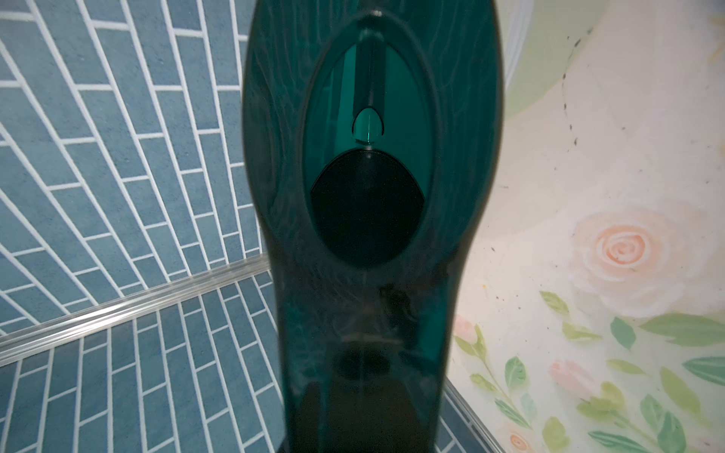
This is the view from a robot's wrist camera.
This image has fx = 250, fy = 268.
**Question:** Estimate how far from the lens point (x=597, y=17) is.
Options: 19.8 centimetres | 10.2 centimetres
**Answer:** 19.8 centimetres

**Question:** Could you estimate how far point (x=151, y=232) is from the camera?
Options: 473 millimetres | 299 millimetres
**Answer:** 473 millimetres

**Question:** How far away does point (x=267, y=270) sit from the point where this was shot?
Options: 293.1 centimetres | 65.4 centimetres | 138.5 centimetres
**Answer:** 65.4 centimetres

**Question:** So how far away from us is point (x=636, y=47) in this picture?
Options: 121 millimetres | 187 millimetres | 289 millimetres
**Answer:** 187 millimetres

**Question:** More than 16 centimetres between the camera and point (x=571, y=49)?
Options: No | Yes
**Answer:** Yes

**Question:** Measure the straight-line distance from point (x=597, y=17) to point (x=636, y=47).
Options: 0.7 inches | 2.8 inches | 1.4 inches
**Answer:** 1.4 inches

